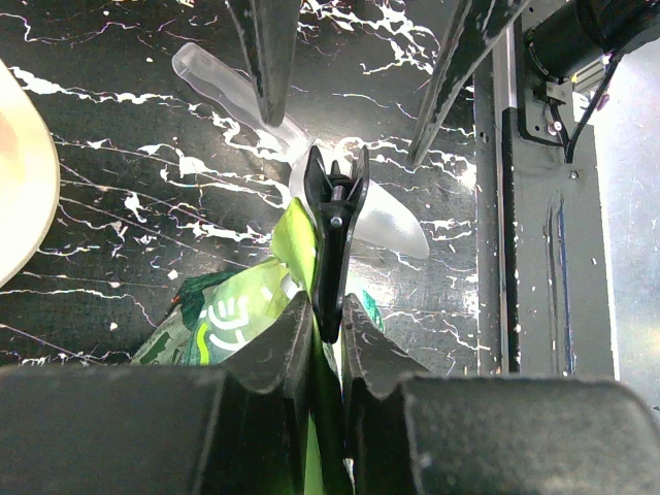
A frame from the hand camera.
Measured only along the gripper's pointing direction, how far away from the fingertips is the black clip at (335, 222), in millimeters? Number only.
19

sideways move needed to align with the black clip at (335, 222), in millimeters?
3 to the right

